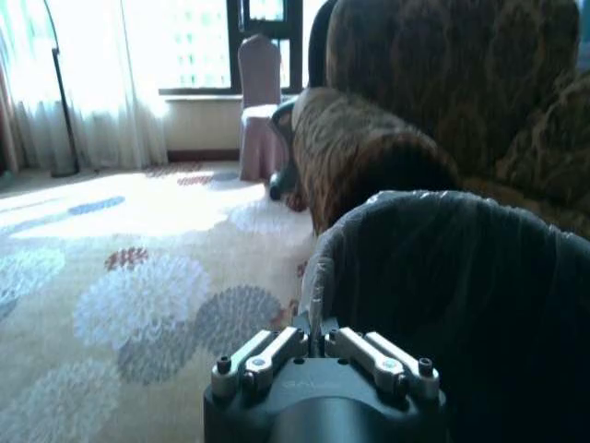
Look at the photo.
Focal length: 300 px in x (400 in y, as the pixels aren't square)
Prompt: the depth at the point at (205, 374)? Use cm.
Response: Around 80.0 centimeters.

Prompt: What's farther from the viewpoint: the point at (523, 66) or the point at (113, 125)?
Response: That's the point at (113, 125).

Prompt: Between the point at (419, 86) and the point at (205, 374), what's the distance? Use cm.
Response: roughly 87.2 centimeters

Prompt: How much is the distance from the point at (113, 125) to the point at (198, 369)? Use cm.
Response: About 204.3 centimeters apart.

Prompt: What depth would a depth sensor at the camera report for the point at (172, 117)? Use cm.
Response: Maybe 239.3 centimeters.

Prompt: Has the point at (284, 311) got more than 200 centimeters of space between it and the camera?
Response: No.

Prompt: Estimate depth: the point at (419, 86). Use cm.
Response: 89.4 centimeters or so.

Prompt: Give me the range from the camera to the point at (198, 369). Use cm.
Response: 81.4 centimeters or so.

